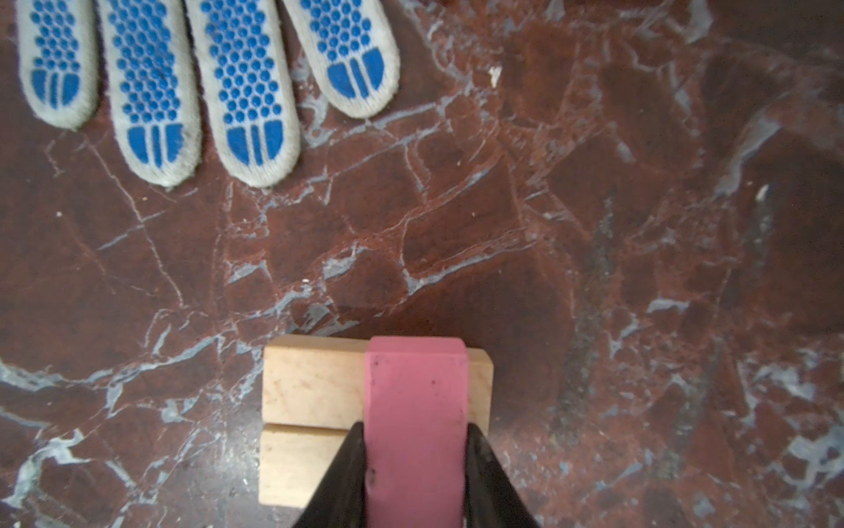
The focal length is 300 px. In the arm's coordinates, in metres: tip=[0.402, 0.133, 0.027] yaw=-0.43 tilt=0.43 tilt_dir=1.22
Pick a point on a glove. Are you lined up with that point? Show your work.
Glove: pixel (183, 82)
Going straight down, the gripper lands at: (407, 437)
Offset right in the image ≈ -0.076 m
Offset up in the image ≈ 0.109 m
Image right, in the arm's axes = (cos(yaw), sin(yaw)) = (cos(-0.43), sin(-0.43)) = (0.909, -0.417)
Image up, in the arm's axes = (-sin(yaw), cos(yaw)) = (0.417, 0.909)
Move = offset right · image right + offset up · image up = -0.076 · (0.909, -0.417) + 0.109 · (0.417, 0.909) = (-0.024, 0.131) m
New position = tip + move = (0.402, 0.133) + (-0.024, 0.131) = (0.378, 0.264) m
Length of the move = √((-0.024)² + 0.131²) = 0.133 m
Lined up (within 0.02 m)? 0.133 ≥ 0.02, so no
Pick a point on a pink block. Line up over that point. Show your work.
Pink block: pixel (416, 388)
Going straight down, the gripper lands at: (407, 437)
Offset right in the image ≈ 0.003 m
Offset up in the image ≈ 0.019 m
Image right, in the arm's axes = (cos(yaw), sin(yaw)) = (cos(-0.43), sin(-0.43)) = (0.909, -0.417)
Image up, in the arm's axes = (-sin(yaw), cos(yaw)) = (0.417, 0.909)
Move = offset right · image right + offset up · image up = 0.003 · (0.909, -0.417) + 0.019 · (0.417, 0.909) = (0.011, 0.016) m
New position = tip + move = (0.402, 0.133) + (0.011, 0.016) = (0.413, 0.149) m
Length of the move = √(0.011² + 0.016²) = 0.019 m
Lined up before moving (within 0.02 m)? 0.019 < 0.02, so yes
